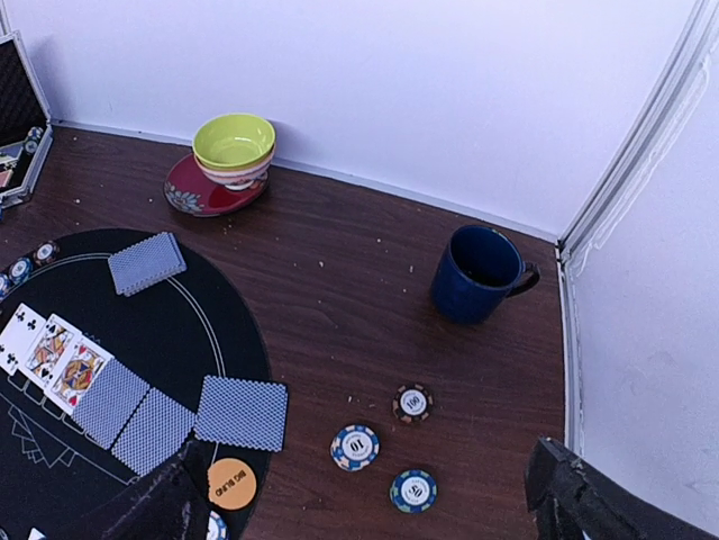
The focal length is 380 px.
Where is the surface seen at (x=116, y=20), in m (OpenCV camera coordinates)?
(-0.409, -0.403, 0.443)

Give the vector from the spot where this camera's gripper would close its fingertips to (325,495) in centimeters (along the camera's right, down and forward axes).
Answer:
(-3.8, 15.4, 21.3)

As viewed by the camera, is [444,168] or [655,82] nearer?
[655,82]

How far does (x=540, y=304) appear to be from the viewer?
475 mm

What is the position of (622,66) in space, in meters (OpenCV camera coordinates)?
(0.319, -0.247, 0.352)

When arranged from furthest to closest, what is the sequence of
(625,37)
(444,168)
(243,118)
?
(444,168) > (243,118) > (625,37)

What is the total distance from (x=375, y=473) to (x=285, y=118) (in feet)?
1.60

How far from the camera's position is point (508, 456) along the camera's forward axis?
13.60 inches

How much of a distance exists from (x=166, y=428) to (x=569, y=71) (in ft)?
1.97

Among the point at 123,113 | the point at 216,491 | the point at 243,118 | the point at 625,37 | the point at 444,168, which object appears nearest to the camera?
the point at 216,491

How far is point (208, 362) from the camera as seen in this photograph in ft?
1.20

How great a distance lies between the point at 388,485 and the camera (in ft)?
1.04

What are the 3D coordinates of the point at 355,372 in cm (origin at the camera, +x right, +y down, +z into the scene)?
(-1.0, 11.0, 38.7)

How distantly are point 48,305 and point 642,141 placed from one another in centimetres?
79.5

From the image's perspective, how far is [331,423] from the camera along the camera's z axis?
1.147 feet

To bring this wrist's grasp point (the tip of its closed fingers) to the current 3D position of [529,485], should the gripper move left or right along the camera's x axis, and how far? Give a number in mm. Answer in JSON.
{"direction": "right", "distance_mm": 47}

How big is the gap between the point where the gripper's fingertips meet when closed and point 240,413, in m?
0.29

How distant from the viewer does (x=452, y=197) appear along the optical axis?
58.0cm

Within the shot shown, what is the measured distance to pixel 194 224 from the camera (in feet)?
1.57

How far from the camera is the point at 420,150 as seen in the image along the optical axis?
53.1cm

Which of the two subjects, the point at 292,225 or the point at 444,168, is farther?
the point at 444,168

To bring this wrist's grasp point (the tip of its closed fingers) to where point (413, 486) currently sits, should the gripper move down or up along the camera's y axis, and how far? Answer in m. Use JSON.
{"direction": "down", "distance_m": 0.144}

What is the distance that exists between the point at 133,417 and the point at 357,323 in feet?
0.87

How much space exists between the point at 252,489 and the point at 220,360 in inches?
5.42

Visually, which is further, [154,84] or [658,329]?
[154,84]

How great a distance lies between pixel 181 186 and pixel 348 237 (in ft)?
0.86

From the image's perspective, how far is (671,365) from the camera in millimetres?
291
